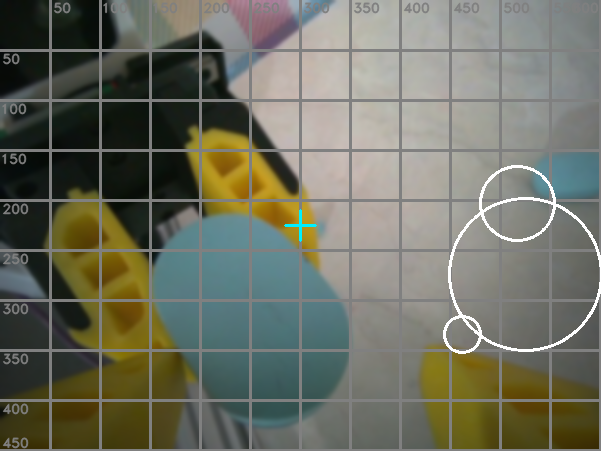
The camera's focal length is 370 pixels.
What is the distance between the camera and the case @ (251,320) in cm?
9.3 centimetres.
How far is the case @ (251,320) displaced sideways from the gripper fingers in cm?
Estimate: 1.3 centimetres to the left.
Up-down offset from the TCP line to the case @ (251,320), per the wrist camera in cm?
1.0 centimetres up in the wrist view.
